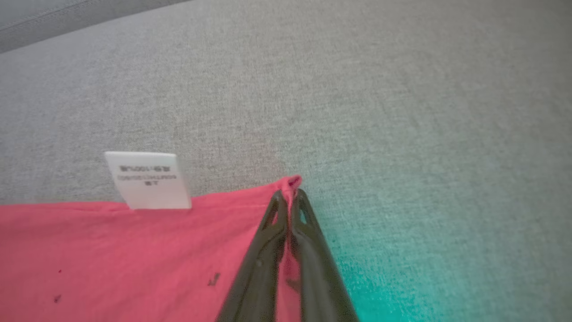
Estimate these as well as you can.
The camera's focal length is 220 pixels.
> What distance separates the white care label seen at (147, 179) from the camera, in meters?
0.091 m
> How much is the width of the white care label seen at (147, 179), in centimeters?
3.0 cm
